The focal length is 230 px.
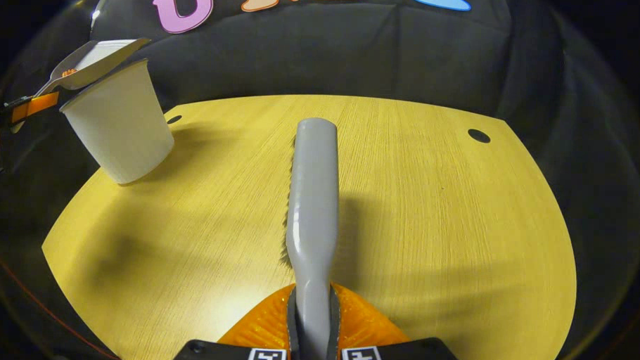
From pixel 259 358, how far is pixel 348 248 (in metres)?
0.13

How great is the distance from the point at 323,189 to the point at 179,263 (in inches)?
6.21

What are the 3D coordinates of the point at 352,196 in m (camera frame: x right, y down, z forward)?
(0.031, 0.017, 0.220)

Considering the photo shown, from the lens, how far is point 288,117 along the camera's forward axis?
37.0 cm

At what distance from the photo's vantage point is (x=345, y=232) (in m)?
0.19

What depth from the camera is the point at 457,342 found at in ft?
0.34

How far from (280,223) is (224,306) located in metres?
0.10

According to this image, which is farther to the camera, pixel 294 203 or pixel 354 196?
pixel 354 196

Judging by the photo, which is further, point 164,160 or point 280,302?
point 164,160

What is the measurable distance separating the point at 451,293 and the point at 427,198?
106 mm

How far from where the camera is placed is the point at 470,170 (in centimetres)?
24.4

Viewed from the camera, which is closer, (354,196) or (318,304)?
(318,304)

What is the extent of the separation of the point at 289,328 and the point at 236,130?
0.34m

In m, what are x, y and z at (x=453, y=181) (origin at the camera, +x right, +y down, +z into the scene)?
(0.149, -0.003, 0.229)

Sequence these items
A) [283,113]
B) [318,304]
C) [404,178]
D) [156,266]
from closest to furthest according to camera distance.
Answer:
[318,304] < [156,266] < [404,178] < [283,113]

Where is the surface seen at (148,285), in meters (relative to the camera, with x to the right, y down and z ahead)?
(-0.164, 0.107, 0.152)

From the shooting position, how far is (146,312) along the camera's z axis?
0.424ft

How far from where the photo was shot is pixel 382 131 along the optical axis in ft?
1.03

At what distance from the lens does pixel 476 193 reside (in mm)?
214

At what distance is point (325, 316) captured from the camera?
92mm

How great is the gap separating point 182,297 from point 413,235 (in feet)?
0.68

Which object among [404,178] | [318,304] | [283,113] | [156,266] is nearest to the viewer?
[318,304]

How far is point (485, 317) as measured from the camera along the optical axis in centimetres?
11.6
